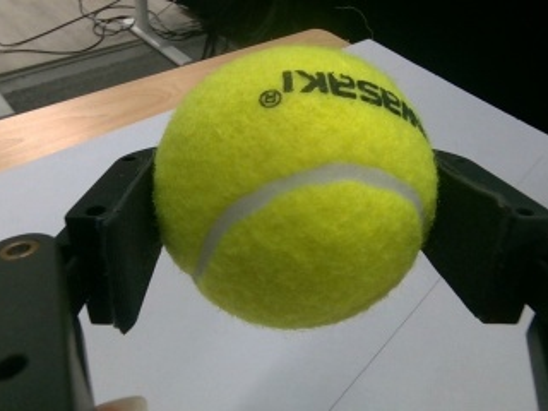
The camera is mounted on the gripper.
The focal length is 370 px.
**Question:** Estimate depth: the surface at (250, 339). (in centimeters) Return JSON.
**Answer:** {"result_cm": 23.9}

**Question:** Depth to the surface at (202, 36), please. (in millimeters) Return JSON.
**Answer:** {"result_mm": 2058}

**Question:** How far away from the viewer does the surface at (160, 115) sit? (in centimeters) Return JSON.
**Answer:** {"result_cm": 38.3}

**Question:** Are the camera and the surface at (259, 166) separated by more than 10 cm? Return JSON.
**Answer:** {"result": false}

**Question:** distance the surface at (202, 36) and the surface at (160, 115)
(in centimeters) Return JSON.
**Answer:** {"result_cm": 189.9}

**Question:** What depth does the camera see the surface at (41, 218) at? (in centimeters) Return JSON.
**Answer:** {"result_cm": 27.4}

